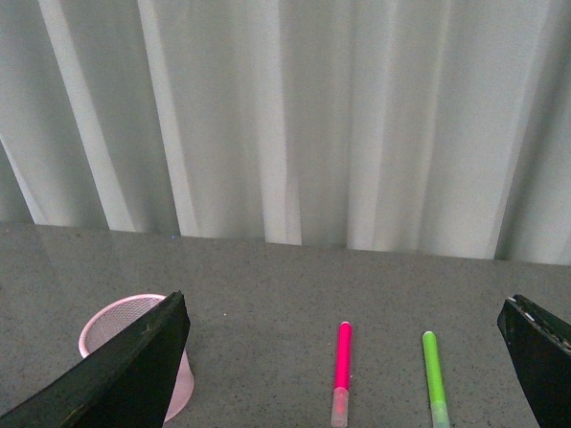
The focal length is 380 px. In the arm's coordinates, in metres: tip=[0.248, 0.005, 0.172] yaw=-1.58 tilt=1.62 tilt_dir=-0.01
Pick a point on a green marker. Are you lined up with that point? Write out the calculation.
Green marker: pixel (442, 426)
Spot straight below the gripper: below the image
Gap right in the image ~ 0.109 m
Gap up in the image ~ 0.148 m
Image right, in the arm's axes = (cos(yaw), sin(yaw)) = (cos(-1.58), sin(-1.58)) = (-0.009, -1.000)
Image up, in the arm's axes = (-sin(yaw), cos(yaw)) = (1.000, -0.009)
Move = gap right * image right + gap up * image up = 0.109 * (-0.009, -1.000) + 0.148 * (1.000, -0.009) = (0.147, -0.110) m
Target = tip + move = (0.248, 0.005) + (0.147, -0.110) = (0.395, -0.105) m
Length of the move = sqrt(0.147**2 + (-0.110)**2) = 0.184 m
Lined up (within 0.02 m)? 0.184 >= 0.02, so no
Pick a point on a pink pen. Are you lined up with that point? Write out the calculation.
Pink pen: pixel (343, 345)
Spot straight below the gripper: below the image
Gap right in the image ~ 0.024 m
Gap up in the image ~ 0.247 m
Image right, in the arm's axes = (cos(yaw), sin(yaw)) = (cos(-1.58), sin(-1.58)) = (-0.009, -1.000)
Image up, in the arm's axes = (-sin(yaw), cos(yaw)) = (1.000, -0.009)
Move = gap right * image right + gap up * image up = 0.024 * (-0.009, -1.000) + 0.247 * (1.000, -0.009) = (0.247, -0.026) m
Target = tip + move = (0.248, 0.005) + (0.247, -0.026) = (0.495, -0.021) m
Length of the move = sqrt(0.247**2 + (-0.026)**2) = 0.248 m
Lined up (within 0.02 m)? 0.248 >= 0.02, so no
